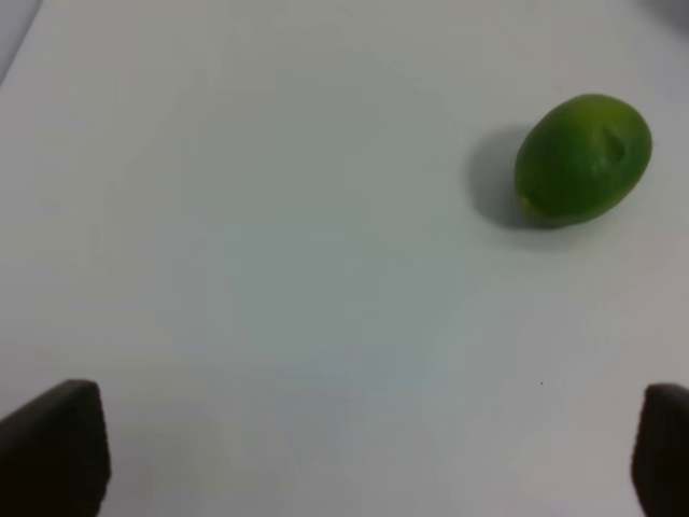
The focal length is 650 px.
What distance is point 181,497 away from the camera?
331 mm

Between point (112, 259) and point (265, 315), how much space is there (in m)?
0.101

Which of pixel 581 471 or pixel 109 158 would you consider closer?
pixel 581 471

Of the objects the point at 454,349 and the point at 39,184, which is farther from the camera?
the point at 39,184

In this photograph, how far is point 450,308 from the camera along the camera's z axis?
0.386 m

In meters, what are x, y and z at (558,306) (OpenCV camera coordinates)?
(0.123, 0.026, 0.388)

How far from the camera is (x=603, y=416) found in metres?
0.356

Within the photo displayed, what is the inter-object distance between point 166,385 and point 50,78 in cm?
24.5

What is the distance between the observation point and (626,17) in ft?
1.623

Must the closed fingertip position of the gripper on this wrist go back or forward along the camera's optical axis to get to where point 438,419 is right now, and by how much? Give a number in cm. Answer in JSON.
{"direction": "forward", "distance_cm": 22.9}

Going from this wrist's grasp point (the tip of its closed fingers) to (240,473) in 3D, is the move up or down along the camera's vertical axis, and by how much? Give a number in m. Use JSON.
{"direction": "down", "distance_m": 0.078}

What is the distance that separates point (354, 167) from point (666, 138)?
0.214 metres

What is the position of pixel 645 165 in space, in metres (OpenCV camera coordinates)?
(0.169, -0.056, 0.378)

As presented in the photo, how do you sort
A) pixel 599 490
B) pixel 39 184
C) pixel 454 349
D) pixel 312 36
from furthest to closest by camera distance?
pixel 312 36, pixel 39 184, pixel 454 349, pixel 599 490

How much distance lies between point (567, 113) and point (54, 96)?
13.26 inches

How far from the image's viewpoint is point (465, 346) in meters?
0.375

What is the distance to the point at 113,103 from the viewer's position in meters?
0.451

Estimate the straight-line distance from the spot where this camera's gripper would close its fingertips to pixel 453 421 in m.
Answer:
0.241

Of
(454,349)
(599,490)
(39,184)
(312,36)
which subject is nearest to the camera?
(599,490)

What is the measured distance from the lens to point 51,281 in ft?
1.279

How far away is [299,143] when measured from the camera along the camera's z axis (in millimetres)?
439

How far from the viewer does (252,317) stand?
1.252 feet

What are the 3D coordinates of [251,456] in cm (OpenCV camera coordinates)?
(-5.2, 10.1, 34.2)

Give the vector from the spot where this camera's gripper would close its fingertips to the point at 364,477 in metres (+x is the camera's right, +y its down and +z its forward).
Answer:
(0.004, 0.080, 0.213)

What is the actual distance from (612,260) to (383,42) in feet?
0.733

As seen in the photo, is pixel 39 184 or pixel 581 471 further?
pixel 39 184

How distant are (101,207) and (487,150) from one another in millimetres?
253
